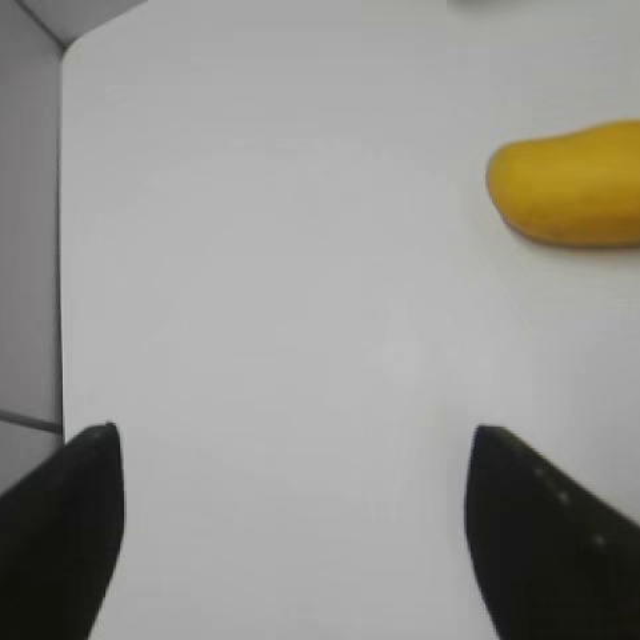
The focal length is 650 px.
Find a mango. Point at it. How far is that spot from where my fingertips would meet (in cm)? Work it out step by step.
Where the fingertips would meet: at (291, 490), depth ≈ 12.0 cm
Mango: at (599, 182), depth ≈ 31.9 cm
Ahead = object depth - fingertip depth = 31.9 - 12.0 = 19.9 cm
Right of the fingertips ≈ 15.3 cm
Down from the fingertips ≈ -9.1 cm
Distance = sqrt(ahead^2 + right^2 + down^2) = sqrt(19.9^2 + 15.3^2 + (-9.1)^2) = 26.7 cm
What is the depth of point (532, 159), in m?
0.339
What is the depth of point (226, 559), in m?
0.388
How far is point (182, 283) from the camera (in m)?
0.471
